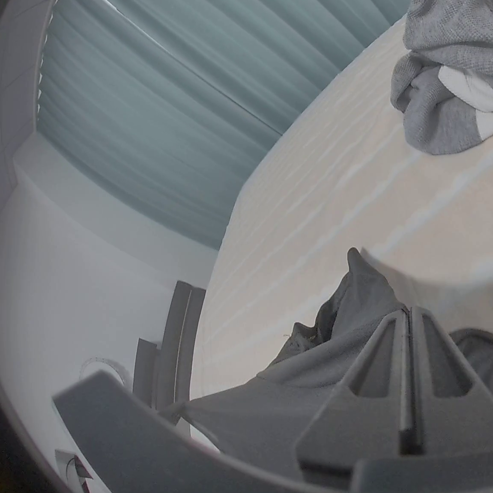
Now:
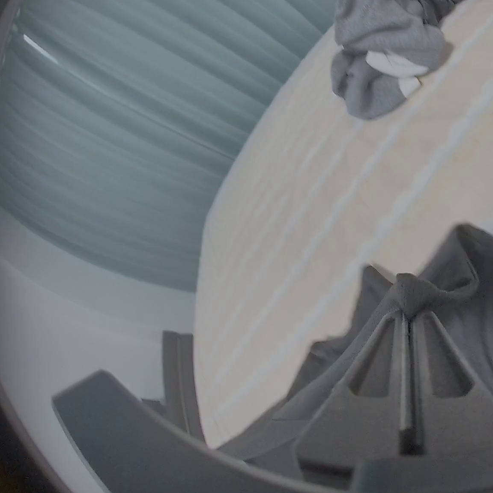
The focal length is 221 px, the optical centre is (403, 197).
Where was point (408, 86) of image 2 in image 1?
[488, 125]
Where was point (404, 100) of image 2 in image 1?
[479, 142]
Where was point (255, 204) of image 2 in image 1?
[286, 200]
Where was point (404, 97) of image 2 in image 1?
[480, 139]
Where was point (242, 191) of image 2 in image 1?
[278, 177]
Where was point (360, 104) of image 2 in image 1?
[421, 132]
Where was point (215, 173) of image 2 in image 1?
[259, 145]
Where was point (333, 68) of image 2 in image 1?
[395, 75]
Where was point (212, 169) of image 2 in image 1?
[258, 141]
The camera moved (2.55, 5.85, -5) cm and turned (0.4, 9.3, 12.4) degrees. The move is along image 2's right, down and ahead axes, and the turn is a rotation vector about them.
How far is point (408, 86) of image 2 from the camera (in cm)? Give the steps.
In image 1: (488, 125)
Lens distortion: too large to triangulate
Depth ≈ 25.6 cm
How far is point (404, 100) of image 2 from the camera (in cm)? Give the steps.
In image 1: (479, 142)
Lens distortion: too large to triangulate
Depth ≈ 25.9 cm
